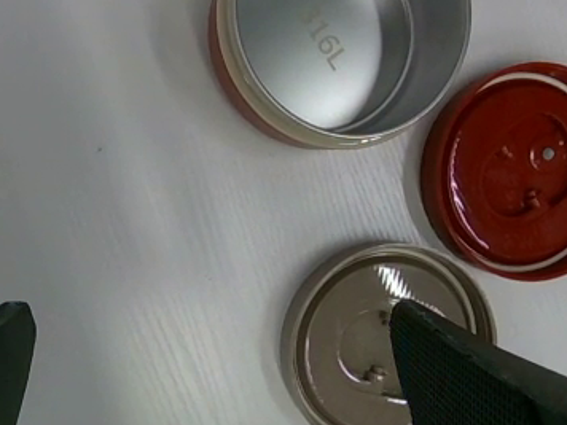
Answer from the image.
the point at (258, 46) camera distance = 12.3 inches
the point at (97, 180) z-depth = 11.7 inches
the point at (168, 266) observed depth = 12.2 inches
the point at (320, 252) observed depth = 13.1 inches
Distance (the point at (381, 218), the point at (97, 180)) = 5.9 inches
